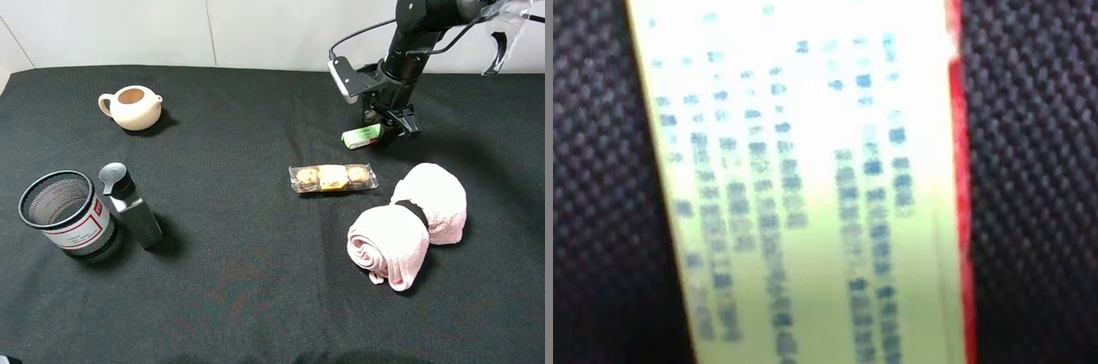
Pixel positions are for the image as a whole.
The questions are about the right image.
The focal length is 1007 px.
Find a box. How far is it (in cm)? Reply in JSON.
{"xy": [807, 197], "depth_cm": 9.6}
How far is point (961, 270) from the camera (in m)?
0.100
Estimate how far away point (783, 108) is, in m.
0.093
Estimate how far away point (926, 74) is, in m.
0.092
